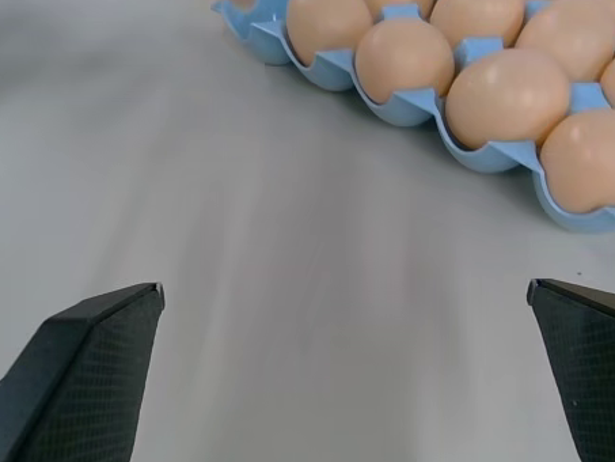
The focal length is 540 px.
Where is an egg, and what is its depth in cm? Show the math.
Location: (403, 53)
Opposite edges: (355, 64), (450, 53)
Size in pixels = √((450 − 355)² + (64 − 53)²) = 96 px
Real size ≈ 4.1 cm
Depth = focal length × real size / size in pixels = 540 × 4.1 / 96 = 23.1 cm
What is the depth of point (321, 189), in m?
0.234
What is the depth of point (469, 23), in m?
0.239
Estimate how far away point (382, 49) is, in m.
0.223
